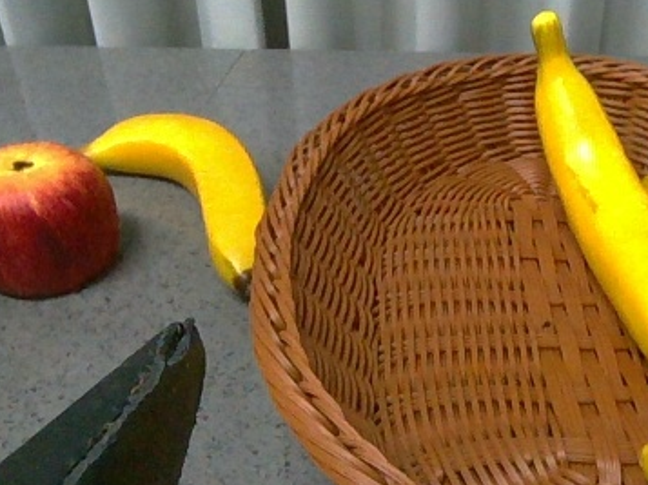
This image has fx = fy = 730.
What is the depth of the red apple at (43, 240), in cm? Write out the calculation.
Actual span ≈ 7.5 cm
Edge pixels: (19, 144), (57, 295)
Span in the image = √((57 − 19)² + (295 − 144)²) = 156 px
Distance from the camera = focal length × actual span / span in the image = 730 × 7.5 / 156 = 35.1 cm
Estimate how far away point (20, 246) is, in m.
0.325
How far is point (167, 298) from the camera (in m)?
0.348
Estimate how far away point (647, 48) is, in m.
0.678
